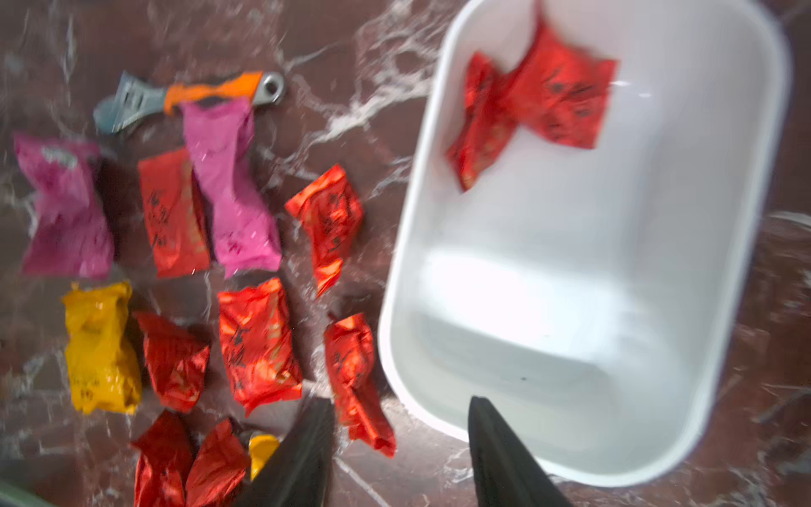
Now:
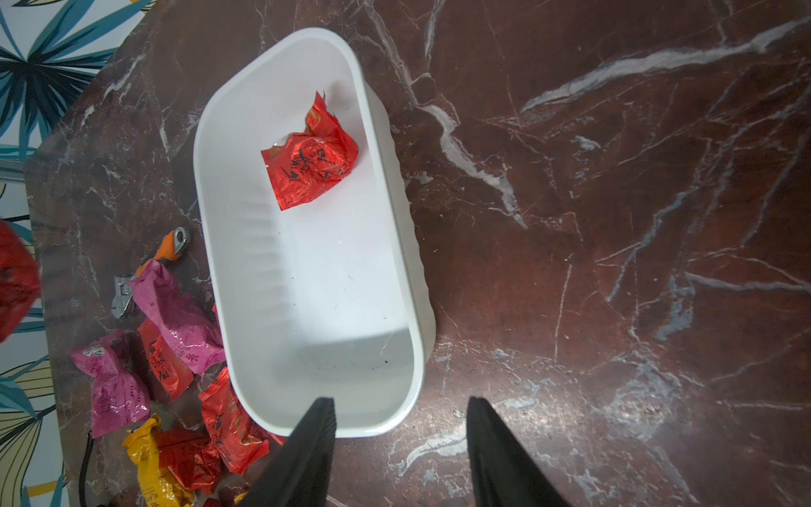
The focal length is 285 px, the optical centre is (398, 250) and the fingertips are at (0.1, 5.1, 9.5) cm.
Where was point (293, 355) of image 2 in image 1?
[409, 319]
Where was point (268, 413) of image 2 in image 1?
[404, 376]
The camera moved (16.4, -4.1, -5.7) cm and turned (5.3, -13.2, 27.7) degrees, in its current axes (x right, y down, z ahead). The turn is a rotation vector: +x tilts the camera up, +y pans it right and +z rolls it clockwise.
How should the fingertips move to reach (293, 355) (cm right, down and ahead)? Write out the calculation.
In image 1: (409, 319)
Lens distortion: small
Without the rotation = (409, 319) rotated by (-5.3, 13.2, -27.7) degrees = (516, 320)
Disparity in x = 516 - 293 = 223 px
Pixels from centre = 516 - 398 = 118 px
Depth = (focal length × move right - pixels from centre × move ahead) / disparity = (285 × 16.4 - 118 × (-5.7)) / 223 = (4674 - (-672.6)) / 223 = 5346.6 / 223 = 24.0 cm
Right of the camera ≈ -8.8 cm
Down from the camera ≈ 8.3 cm
From the fingertips = (right, down, depth) - fingertips = (-8.8, 8.3, 24.0) - (0.1, 5.1, 9.5) = (-8.9, 3.2, 14.5) cm
Between the fingers? no
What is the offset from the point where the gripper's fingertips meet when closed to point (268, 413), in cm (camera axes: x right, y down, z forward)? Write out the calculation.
In image 1: (404, 376)
Lens distortion: small
Without the rotation = (404, 376) rotated by (-5.3, 13.2, -27.7) degrees = (543, 381)
Disparity in x = 543 - 268 = 275 px
Pixels from centre = 543 - 398 = 145 px
Depth = (focal length × move right - pixels from centre × move ahead) / disparity = (285 × 16.4 - 145 × (-5.7)) / 275 = (4674 - (-826.5)) / 275 = 5500.5 / 275 = 20.0 cm
Right of the camera ≈ -9.1 cm
Down from the camera ≈ 10.7 cm
From the fingertips = (right, down, depth) - fingertips = (-9.1, 10.7, 20.0) - (0.1, 5.1, 9.5) = (-9.2, 5.6, 10.5) cm
Between the fingers? no
